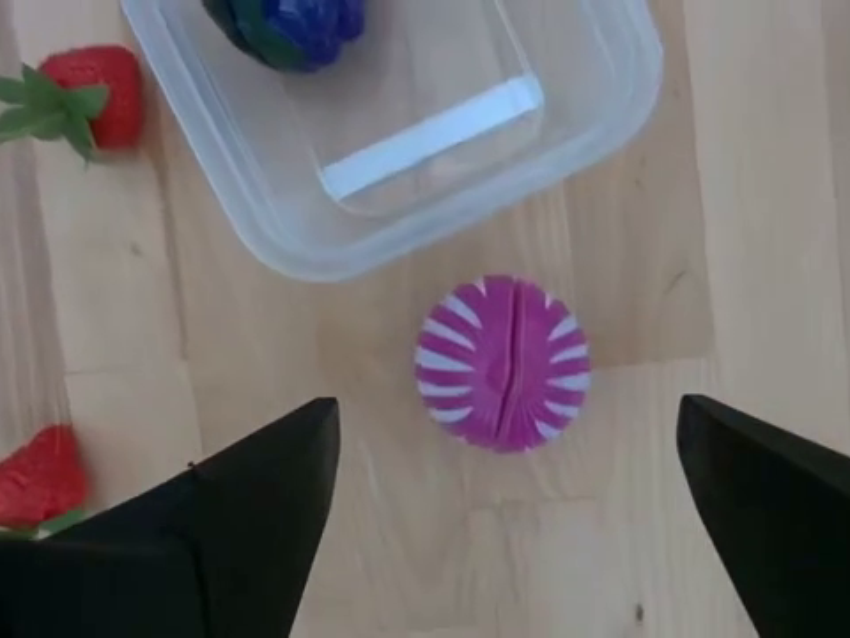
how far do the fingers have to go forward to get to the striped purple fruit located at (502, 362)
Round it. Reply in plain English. Only counting the approach direction, the striped purple fruit located at (502, 362) is forward of the fingertip plane by 5 cm.
